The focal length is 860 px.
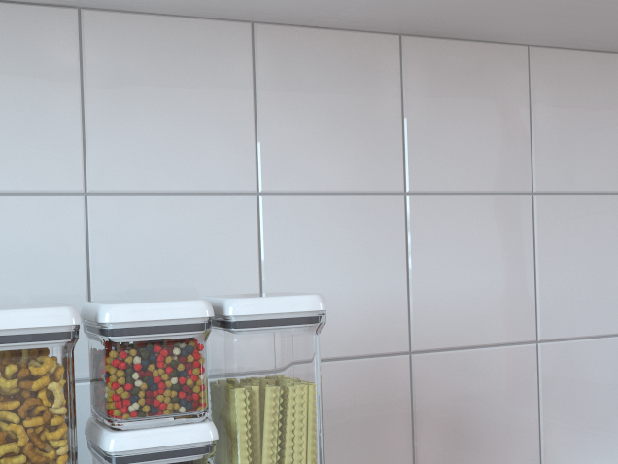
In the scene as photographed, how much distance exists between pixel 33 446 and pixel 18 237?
0.27 meters

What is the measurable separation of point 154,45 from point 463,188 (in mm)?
407

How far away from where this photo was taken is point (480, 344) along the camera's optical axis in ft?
3.46

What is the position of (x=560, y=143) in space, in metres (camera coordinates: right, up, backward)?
(0.32, 0.11, -1.12)

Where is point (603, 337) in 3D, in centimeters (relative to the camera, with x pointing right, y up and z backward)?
(39, -14, -114)

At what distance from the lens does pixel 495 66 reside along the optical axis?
108cm

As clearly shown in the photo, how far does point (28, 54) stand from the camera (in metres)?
0.83

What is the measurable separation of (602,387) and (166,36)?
0.71 m

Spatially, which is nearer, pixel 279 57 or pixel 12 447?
pixel 12 447

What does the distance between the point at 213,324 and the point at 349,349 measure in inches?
11.4

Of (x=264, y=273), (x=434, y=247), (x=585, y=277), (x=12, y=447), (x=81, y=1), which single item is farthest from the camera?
(x=585, y=277)

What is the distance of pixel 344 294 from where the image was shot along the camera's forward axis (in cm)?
97

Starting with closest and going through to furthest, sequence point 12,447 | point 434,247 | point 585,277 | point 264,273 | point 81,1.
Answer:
point 12,447, point 81,1, point 264,273, point 434,247, point 585,277

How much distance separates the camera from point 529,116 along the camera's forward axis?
1100mm

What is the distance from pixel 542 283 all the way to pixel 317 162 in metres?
0.34

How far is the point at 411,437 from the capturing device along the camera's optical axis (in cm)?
100

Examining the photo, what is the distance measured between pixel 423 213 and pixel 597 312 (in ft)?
0.96

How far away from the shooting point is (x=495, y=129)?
1075 mm

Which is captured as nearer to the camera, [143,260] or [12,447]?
[12,447]

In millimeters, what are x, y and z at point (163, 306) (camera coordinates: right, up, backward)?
(-113, -58, -662)

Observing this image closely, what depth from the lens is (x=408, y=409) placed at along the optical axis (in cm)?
101

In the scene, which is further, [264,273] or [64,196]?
[264,273]

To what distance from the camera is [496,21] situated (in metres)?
0.99
